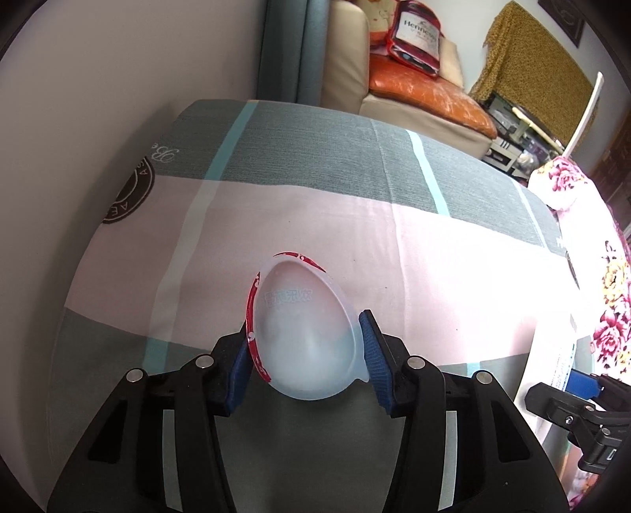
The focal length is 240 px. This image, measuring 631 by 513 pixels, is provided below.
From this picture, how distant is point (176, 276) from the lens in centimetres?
13.8

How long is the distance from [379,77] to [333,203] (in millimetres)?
805

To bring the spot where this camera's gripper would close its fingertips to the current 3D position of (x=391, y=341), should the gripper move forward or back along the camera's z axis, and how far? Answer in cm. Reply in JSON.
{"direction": "back", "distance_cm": 4.0}

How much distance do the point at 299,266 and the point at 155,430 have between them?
0.098 m

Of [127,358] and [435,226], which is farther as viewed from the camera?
[435,226]

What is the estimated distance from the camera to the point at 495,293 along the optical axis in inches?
6.51

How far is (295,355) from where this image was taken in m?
0.103

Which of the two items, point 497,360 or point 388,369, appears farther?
point 497,360

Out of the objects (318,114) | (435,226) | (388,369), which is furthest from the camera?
(318,114)

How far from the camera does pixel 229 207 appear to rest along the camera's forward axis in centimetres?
17.0

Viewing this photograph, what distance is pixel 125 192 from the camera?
0.156 m

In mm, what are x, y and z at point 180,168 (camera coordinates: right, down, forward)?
(-114, -78, 184)

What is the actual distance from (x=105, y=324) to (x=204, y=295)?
0.244 feet

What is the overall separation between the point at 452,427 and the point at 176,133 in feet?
1.168

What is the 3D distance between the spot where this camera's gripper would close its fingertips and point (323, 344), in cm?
2.4

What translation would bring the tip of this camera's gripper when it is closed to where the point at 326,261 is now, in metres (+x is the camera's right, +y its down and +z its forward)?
(0.012, -0.032, 0.028)

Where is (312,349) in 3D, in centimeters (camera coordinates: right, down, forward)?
(0.2, 4.3, 10.6)

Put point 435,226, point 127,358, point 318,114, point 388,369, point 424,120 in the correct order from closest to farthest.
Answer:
point 388,369 < point 127,358 < point 435,226 < point 318,114 < point 424,120

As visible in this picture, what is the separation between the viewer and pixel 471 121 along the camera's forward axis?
697 millimetres

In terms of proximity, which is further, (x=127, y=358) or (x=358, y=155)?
(x=358, y=155)

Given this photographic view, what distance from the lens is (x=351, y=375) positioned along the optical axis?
9.9cm

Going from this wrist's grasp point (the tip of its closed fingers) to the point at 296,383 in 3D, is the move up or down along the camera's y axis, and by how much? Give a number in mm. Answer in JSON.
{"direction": "down", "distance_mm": 19}

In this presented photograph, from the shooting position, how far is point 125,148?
193 mm

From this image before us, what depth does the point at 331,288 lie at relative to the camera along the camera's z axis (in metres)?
0.121

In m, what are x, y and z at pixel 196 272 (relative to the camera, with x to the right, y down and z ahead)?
(-0.071, 0.010, 0.142)

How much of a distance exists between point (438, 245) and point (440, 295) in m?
0.046

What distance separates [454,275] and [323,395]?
0.465ft
